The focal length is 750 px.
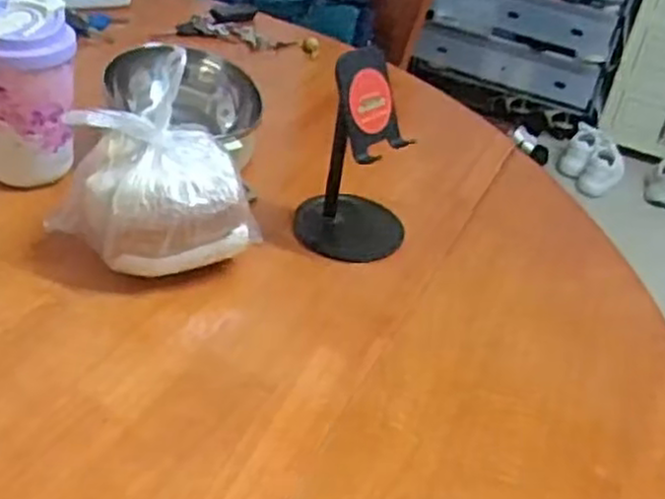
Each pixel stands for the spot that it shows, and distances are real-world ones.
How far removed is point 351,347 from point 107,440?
18.1cm

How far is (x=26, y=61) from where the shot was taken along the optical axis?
0.583 metres

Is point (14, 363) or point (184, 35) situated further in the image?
point (184, 35)

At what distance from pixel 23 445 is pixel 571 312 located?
426 mm

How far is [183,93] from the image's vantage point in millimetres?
724

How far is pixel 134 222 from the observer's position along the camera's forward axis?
1.732 feet

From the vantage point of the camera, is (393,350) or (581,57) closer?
(393,350)

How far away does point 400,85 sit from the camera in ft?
2.972

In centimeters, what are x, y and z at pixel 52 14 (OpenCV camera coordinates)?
(-23.0, -19.3, 60.9)

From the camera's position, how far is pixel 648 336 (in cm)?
60.7

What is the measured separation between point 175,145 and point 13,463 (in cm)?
24.2

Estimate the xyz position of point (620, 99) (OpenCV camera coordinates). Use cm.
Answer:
(99.5, -52.0, 260.7)

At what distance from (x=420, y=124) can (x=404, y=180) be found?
12.3cm

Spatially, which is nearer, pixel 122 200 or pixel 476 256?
pixel 122 200

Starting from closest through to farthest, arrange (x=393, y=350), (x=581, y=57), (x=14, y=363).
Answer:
(x=14, y=363), (x=393, y=350), (x=581, y=57)

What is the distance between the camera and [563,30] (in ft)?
8.741

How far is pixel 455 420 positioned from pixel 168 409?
189mm

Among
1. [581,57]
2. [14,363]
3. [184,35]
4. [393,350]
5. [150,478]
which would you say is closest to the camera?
[150,478]

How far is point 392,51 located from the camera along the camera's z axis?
133.9cm

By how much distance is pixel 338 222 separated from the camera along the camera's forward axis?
674 millimetres

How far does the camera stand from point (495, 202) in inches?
29.34

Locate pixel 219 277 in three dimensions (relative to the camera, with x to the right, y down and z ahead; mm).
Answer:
(-88, 22, 583)

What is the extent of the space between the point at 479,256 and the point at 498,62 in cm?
228.9
